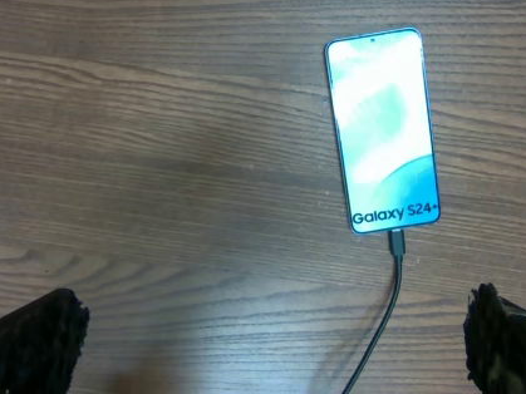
Q: fingertips to the phone near (x=375, y=62) under 0.52 m? True or false?
A: true
